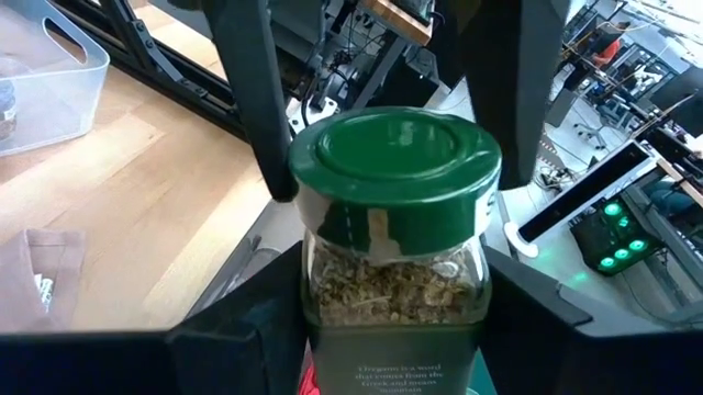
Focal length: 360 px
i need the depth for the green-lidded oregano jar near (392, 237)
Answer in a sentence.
The camera sees the green-lidded oregano jar near (392, 237) at a depth of 68 mm.
